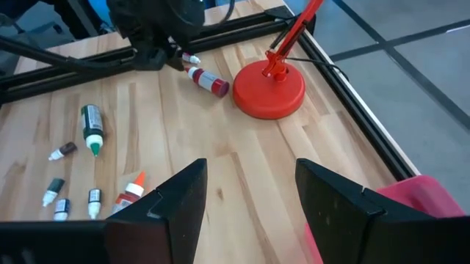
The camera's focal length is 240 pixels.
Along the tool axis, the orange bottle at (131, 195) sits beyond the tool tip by 220 millimeters.
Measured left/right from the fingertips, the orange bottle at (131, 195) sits 173 millimeters left.
